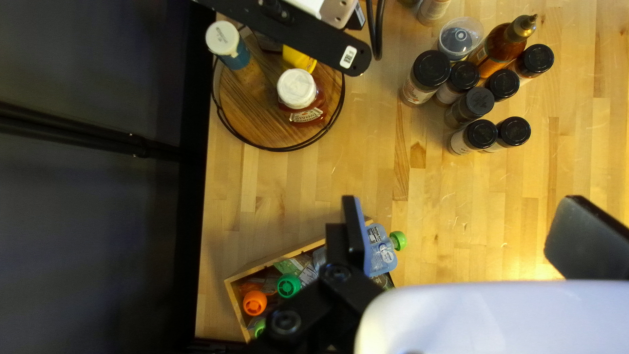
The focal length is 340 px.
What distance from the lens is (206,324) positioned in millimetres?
653

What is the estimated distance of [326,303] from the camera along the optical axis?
0.101m

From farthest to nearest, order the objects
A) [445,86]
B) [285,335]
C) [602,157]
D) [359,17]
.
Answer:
[602,157]
[445,86]
[359,17]
[285,335]

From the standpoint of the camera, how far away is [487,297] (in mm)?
77

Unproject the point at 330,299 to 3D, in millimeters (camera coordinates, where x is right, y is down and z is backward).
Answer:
(5, 34, -102)

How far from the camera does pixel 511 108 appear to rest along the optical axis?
0.616m

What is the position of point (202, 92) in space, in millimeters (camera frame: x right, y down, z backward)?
(-297, -246, -925)

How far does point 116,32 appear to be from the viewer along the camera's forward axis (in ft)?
2.103

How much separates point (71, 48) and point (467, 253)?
2.447ft

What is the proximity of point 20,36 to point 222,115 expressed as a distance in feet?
0.978

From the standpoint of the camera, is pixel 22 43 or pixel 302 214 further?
pixel 302 214

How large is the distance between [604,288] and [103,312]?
28.92 inches

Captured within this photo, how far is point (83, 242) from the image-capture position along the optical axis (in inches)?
22.51

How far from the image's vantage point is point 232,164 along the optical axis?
659 mm

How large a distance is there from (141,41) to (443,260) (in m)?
0.737

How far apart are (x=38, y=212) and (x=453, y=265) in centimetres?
66.6

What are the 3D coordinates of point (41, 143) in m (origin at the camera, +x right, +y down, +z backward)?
(-0.392, -0.059, -0.496)

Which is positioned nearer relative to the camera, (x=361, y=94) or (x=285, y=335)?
(x=285, y=335)

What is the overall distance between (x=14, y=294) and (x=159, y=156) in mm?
380

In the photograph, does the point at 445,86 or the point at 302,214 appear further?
the point at 302,214

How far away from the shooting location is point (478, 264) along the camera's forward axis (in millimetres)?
612

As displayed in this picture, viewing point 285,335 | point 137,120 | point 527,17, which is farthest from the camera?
point 137,120

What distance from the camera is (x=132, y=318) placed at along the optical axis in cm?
70.1
